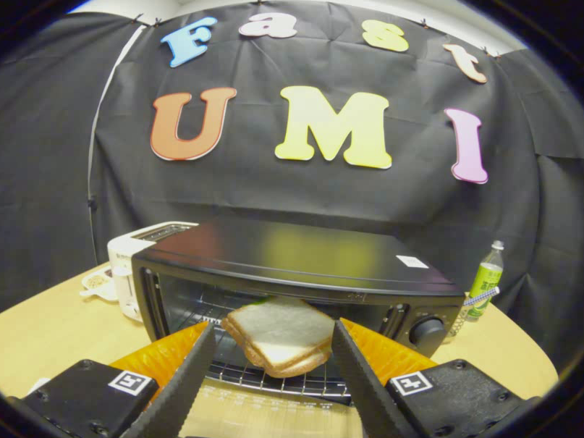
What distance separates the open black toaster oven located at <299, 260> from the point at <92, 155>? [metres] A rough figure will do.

roughly 0.97 metres

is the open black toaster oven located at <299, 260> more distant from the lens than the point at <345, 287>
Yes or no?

Yes

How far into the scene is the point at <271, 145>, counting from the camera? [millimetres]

Close to 667 millimetres.

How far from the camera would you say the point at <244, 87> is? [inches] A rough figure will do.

Close to 26 inches.

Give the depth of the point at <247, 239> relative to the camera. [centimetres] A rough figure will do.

Close to 27 centimetres.

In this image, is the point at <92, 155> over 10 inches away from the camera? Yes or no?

Yes

